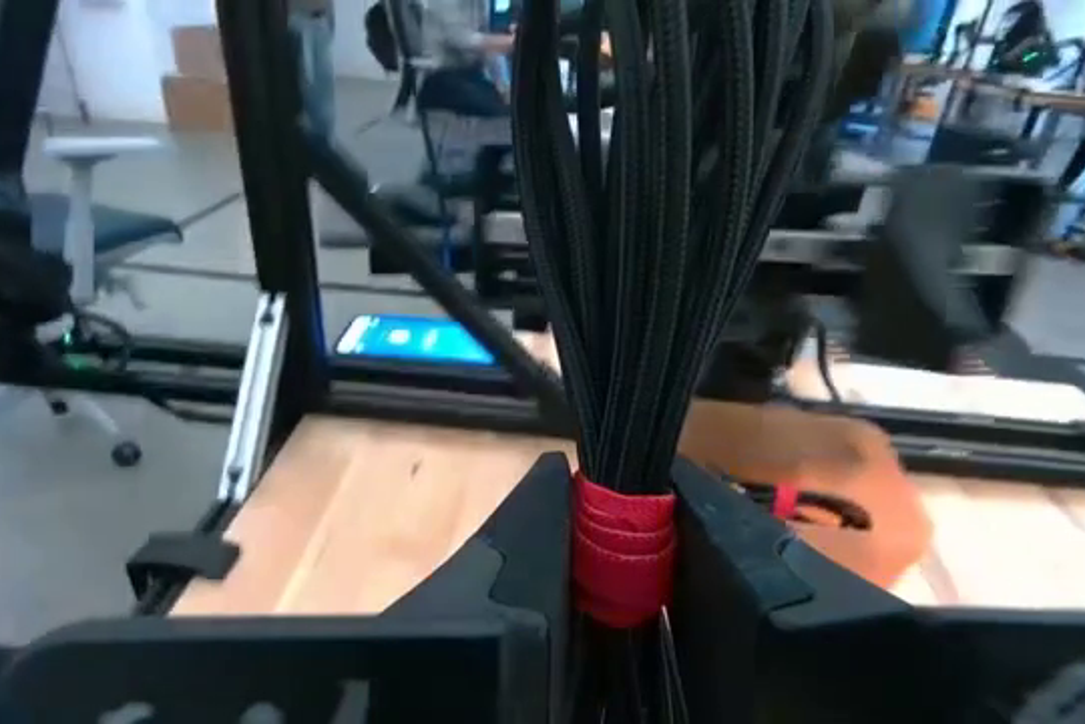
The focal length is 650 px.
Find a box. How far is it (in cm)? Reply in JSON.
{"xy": [195, 97], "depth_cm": 468.5}
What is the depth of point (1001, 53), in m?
4.404
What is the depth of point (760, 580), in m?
0.066
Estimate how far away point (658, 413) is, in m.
0.086
